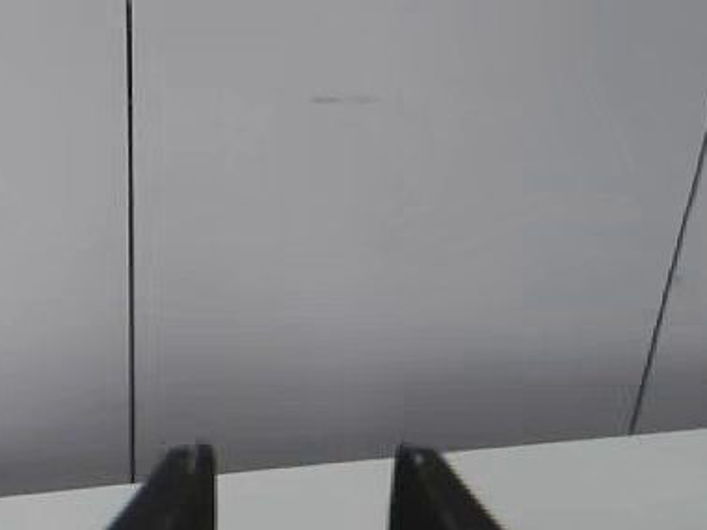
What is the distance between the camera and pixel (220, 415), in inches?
25.6 in
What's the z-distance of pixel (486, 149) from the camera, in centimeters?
62.5 cm
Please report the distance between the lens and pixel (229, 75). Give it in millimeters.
552 mm
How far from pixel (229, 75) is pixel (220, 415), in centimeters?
24.6 cm
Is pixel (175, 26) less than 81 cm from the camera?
Yes
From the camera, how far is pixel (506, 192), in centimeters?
64.4 cm
